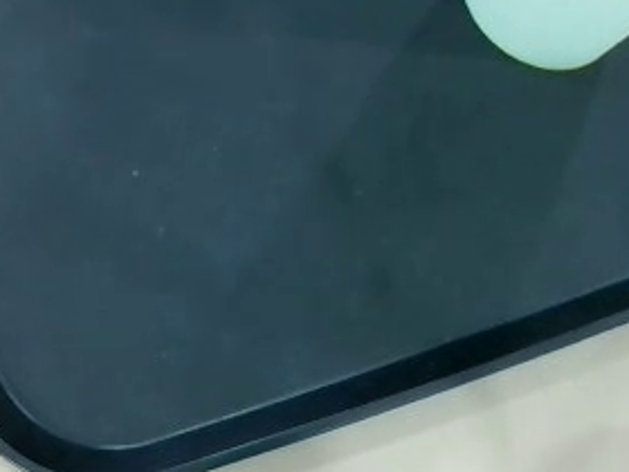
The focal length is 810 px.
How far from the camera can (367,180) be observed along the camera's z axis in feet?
0.939

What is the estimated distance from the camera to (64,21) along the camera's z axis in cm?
28.7

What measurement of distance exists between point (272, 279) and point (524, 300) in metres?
0.090

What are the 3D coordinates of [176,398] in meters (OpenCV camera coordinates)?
(-0.046, 0.055, 0.268)

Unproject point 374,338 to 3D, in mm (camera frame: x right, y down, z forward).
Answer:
(21, 35, 277)

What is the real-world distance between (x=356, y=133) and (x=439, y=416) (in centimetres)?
10.4

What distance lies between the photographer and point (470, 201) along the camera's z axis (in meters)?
0.288

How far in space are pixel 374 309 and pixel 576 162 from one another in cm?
9.5

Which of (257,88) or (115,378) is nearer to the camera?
(115,378)

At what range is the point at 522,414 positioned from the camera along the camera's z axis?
28.1 centimetres

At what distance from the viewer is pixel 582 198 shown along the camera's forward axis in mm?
293

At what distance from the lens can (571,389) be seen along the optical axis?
0.284 meters

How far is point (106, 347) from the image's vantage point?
269mm

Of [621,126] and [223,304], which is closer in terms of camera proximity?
[223,304]

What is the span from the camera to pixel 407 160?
0.289m

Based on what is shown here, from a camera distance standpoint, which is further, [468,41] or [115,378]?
[468,41]

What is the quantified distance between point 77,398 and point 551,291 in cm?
17.2

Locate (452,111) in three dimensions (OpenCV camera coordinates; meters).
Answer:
(0.051, -0.046, 0.294)

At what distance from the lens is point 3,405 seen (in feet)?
0.848

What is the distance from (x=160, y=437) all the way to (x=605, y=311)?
0.162m
